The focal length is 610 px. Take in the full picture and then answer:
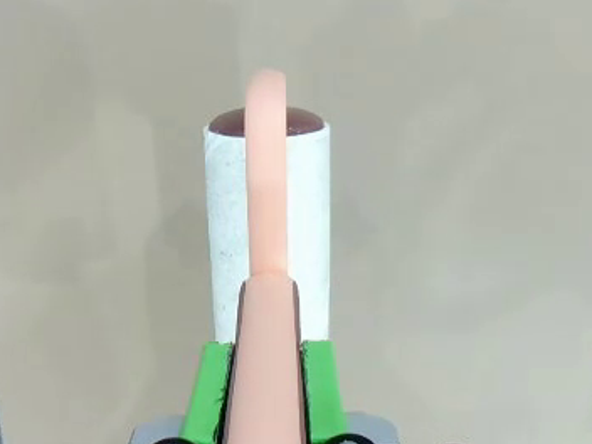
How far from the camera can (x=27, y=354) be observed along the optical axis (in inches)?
11.09

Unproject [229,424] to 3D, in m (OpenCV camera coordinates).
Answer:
(-0.013, 0.040, 0.116)

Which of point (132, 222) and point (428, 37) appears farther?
point (428, 37)

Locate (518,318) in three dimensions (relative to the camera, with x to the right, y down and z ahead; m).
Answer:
(0.163, 0.070, 0.423)

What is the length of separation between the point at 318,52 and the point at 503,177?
0.514 feet

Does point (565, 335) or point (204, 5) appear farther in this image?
point (565, 335)

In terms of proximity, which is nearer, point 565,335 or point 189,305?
point 189,305

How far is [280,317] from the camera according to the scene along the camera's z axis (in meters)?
0.15

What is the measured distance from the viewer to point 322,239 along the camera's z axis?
0.20 m

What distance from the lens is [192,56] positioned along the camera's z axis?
0.940 feet

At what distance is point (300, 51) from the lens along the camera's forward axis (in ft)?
1.02

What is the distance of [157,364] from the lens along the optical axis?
313 millimetres

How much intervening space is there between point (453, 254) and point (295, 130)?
22.3 cm

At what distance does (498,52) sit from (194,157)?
20.6 centimetres

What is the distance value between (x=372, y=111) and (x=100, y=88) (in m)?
0.15

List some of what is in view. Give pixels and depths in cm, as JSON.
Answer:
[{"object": "tabletop", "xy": [443, 22], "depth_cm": 34.3}, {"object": "white roll", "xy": [226, 226], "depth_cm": 19.1}]

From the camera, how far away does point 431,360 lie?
395mm

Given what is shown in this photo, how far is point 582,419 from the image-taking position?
1.628 feet
